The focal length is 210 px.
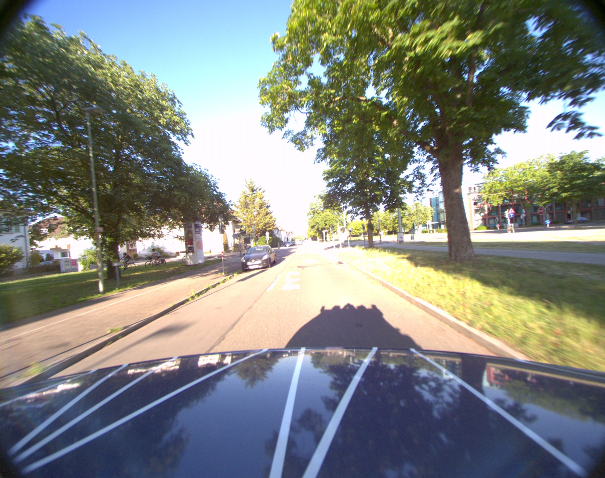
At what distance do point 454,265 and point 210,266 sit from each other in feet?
53.5

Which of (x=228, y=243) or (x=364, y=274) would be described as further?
(x=228, y=243)

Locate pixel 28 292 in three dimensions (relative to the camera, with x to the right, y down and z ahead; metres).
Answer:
(-15.53, 2.86, 11.99)

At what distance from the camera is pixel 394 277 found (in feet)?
22.8

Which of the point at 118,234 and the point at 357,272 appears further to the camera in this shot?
the point at 118,234

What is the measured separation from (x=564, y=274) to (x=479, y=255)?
188 inches

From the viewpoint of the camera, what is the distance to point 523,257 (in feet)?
27.2

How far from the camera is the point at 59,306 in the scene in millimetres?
7090

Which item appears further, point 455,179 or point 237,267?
point 237,267

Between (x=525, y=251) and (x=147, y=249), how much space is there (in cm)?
6045

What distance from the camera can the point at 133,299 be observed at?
24.6ft

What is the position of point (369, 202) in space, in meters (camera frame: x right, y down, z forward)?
(5.44, -3.21, 17.61)

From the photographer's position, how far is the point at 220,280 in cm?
1026

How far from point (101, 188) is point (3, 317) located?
7357 mm

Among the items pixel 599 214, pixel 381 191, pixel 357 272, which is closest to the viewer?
pixel 357 272

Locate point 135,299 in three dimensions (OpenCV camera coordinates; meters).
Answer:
(-5.95, 2.05, 7.52)

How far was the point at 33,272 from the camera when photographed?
23.2 metres

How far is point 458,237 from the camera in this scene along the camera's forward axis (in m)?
7.39

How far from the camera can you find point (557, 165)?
25.0 metres

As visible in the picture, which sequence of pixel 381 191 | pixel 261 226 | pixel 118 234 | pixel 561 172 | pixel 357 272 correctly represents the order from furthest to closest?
pixel 261 226
pixel 561 172
pixel 381 191
pixel 118 234
pixel 357 272

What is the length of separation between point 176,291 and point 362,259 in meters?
9.25

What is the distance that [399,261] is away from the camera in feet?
34.7

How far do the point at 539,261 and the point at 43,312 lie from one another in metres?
15.8
